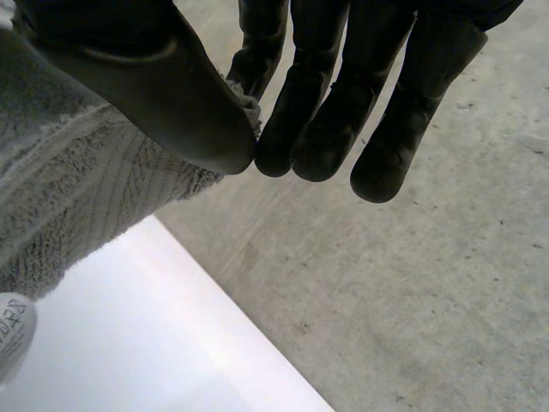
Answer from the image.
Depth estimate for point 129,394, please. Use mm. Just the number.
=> 409
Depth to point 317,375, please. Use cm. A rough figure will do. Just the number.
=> 65
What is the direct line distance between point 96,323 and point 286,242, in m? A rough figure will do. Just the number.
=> 0.36
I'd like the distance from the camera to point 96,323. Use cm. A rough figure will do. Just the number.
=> 46
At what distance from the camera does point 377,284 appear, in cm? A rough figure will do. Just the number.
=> 61
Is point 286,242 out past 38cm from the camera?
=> yes
